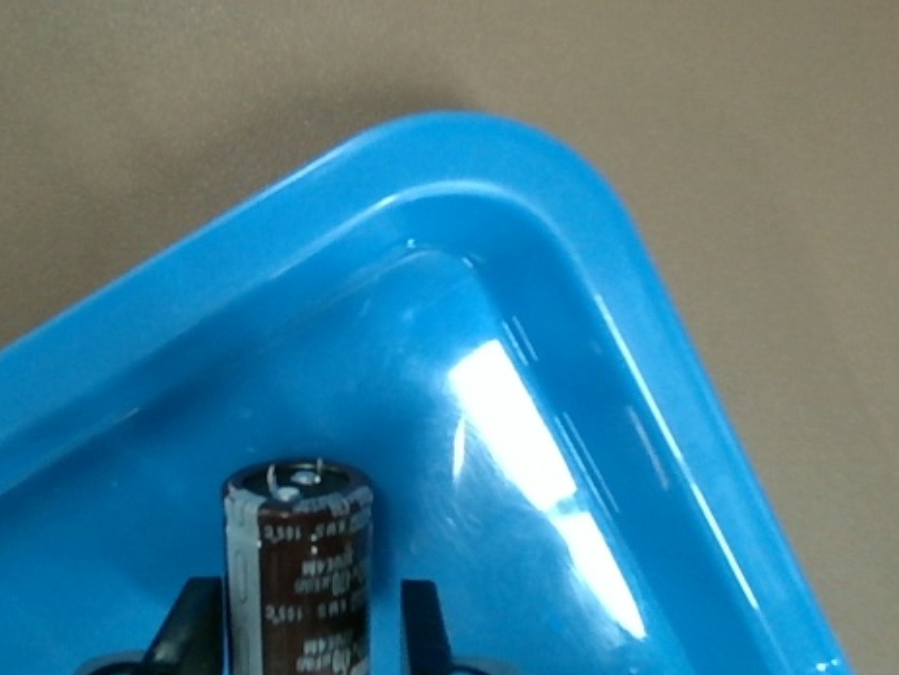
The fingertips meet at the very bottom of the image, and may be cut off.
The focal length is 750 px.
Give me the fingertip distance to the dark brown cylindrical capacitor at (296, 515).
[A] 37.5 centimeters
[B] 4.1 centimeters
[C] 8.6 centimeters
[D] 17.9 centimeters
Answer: B
